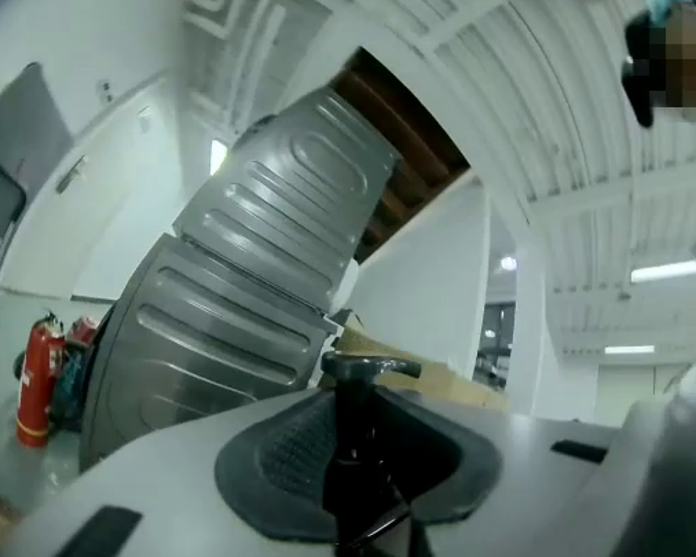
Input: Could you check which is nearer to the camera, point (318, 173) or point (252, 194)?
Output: point (252, 194)
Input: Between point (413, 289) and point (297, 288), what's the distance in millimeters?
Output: about 1179 millimetres
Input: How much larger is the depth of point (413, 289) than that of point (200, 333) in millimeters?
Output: about 1138 millimetres
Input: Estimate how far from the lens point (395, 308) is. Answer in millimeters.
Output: about 1586 millimetres
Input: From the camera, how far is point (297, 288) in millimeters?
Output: about 551 millimetres
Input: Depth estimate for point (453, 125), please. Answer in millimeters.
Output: about 1171 millimetres
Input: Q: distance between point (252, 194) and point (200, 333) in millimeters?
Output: about 373 millimetres
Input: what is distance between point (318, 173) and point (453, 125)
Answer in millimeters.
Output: about 1223 millimetres
